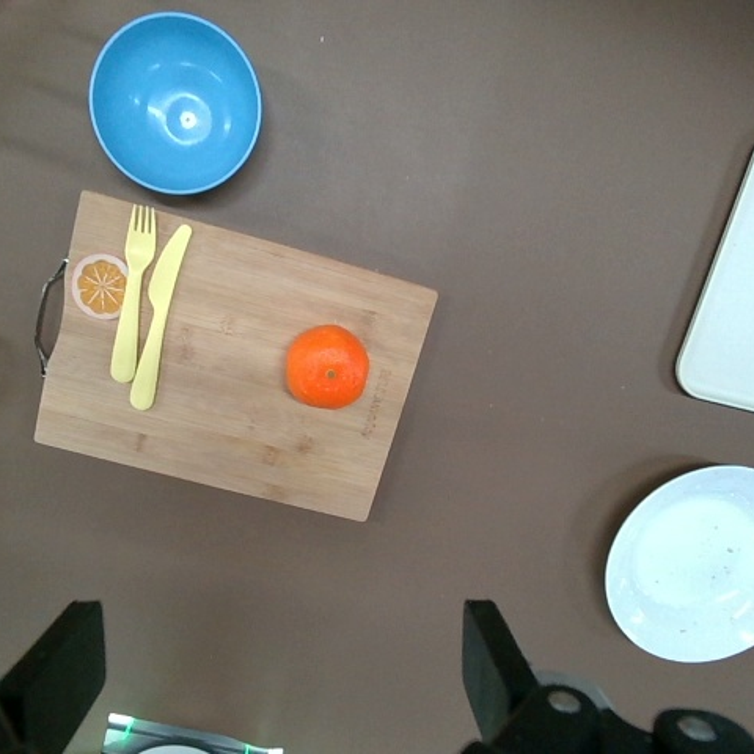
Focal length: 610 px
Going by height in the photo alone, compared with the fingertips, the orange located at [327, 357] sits higher.
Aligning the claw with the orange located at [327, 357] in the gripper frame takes 1.3 centimetres right and 5.4 centimetres up.
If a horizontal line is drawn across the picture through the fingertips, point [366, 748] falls below it.
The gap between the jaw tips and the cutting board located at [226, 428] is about 42.5 centimetres.
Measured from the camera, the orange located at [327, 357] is 50.8 centimetres away.
